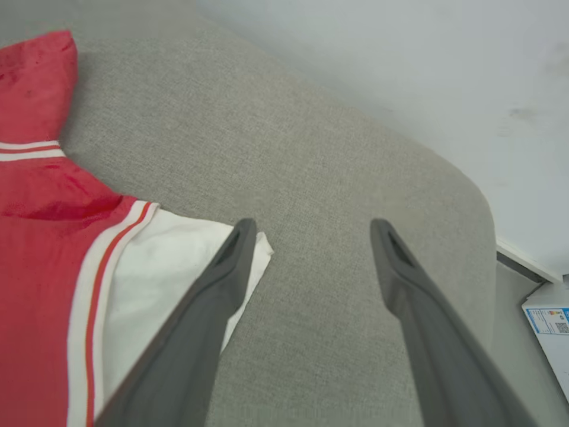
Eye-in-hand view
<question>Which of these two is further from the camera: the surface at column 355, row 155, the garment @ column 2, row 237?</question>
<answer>the surface at column 355, row 155</answer>
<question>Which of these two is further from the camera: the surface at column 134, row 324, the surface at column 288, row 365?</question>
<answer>the surface at column 288, row 365</answer>
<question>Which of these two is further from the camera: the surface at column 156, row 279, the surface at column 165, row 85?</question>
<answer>the surface at column 165, row 85</answer>
